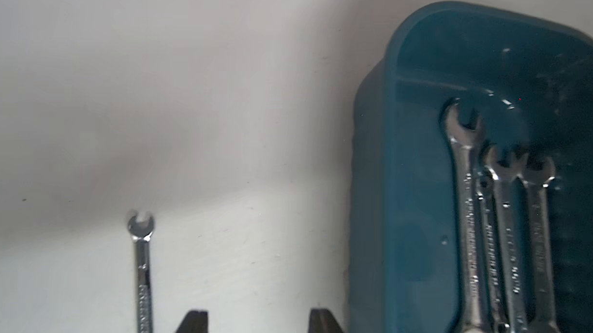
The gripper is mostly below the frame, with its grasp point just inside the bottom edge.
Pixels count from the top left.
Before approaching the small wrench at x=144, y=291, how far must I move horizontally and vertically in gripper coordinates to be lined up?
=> 0.066 metres left and 0.065 metres down
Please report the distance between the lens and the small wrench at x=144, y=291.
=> Roughly 0.181 metres
